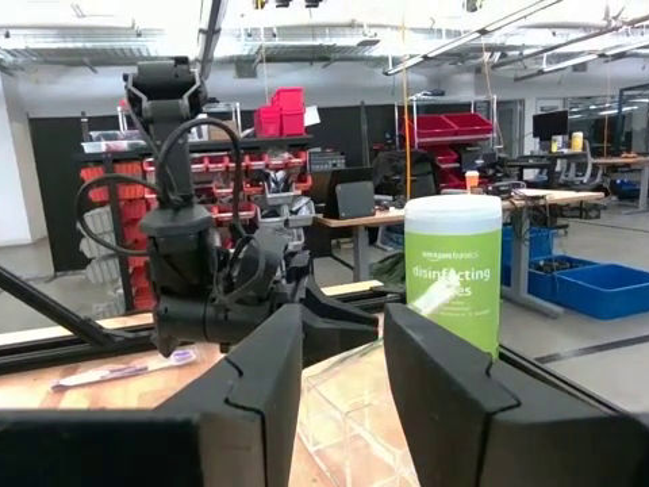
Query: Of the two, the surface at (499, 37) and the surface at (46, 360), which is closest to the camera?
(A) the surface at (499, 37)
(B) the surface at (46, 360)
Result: (B)
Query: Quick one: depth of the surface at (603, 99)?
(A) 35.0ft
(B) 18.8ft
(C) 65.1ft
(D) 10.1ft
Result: (B)
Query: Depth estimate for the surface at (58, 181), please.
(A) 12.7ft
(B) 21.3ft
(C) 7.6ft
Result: (A)
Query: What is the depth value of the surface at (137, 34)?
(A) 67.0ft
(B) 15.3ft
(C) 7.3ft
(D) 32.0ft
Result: (B)
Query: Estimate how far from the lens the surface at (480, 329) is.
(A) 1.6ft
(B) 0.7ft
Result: (A)
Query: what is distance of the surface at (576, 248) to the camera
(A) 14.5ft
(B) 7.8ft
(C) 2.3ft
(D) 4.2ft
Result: (A)
